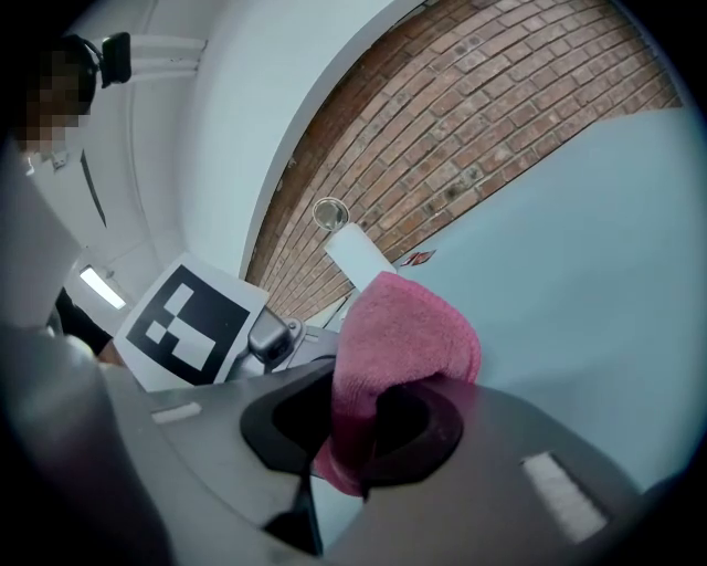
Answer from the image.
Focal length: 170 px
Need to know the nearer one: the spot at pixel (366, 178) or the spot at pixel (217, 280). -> the spot at pixel (217, 280)
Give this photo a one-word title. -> Gripping
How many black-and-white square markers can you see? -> I can see one black-and-white square marker.
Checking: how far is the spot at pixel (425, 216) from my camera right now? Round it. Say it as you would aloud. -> fifty-six centimetres
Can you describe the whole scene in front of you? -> My gripper is holding a pink cloth near a smooth, pale blue surface. Behind it are a brick wall and a white curved surface, with a black-and-white marker off to the left. A person wearing something dark over their head is partly visible at the upper left, with their face blurred out.
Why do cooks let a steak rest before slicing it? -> So it keeps more of its juices.
